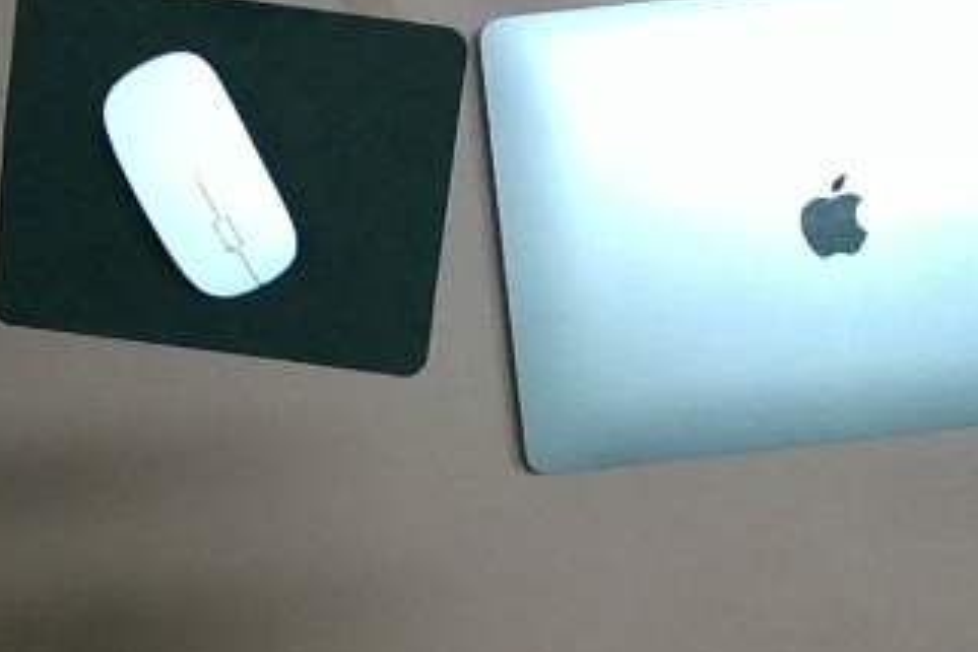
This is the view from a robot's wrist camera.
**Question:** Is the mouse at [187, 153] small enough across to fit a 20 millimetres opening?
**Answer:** No

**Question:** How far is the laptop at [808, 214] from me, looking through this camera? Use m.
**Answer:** The laptop at [808, 214] sits about 0.544 metres away.

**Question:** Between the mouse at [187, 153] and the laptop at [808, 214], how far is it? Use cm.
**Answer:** That's roughly 28.3 centimetres.

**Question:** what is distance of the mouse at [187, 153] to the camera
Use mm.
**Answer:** The camera is 522 millimetres from the mouse at [187, 153].

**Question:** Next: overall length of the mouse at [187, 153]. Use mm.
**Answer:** 112 millimetres end to end.

